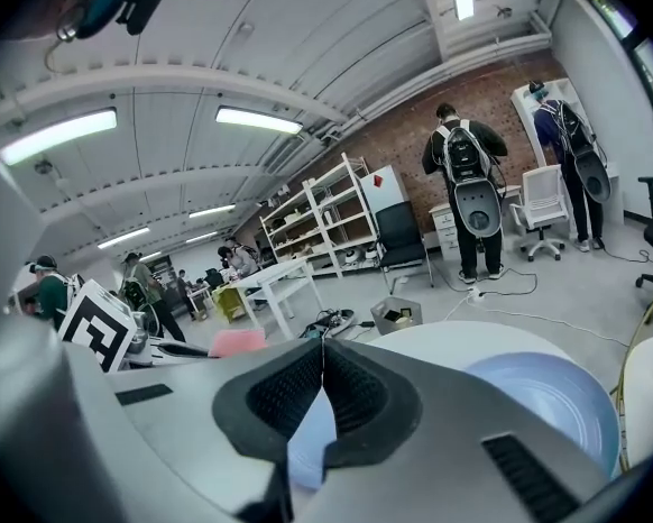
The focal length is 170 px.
How far back from the lens is the spot at pixel <343, 315>?
a) 1.75 m
b) 2.51 m

a

Give me the range from the camera to the spot at pixel <334, 299>.
a) 2.42 m
b) 4.14 m

a

what is distance of the spot at pixel <420, 265> to the camera
a) 1.38 m
b) 0.83 m
c) 2.32 m

c

Check the photo: how much farther is the spot at pixel <342, 257> than the spot at pixel <405, 183>?
a) 0.46 m
b) 0.97 m

b

depth check: the spot at pixel <285, 129> vs the spot at pixel <322, 322>, which is farther
a) the spot at pixel <285, 129>
b) the spot at pixel <322, 322>

a

I'm wondering how far the spot at pixel <343, 315> is from the spot at pixel <322, 322>.
a) 0.26 m
b) 0.47 m
c) 0.86 m

a

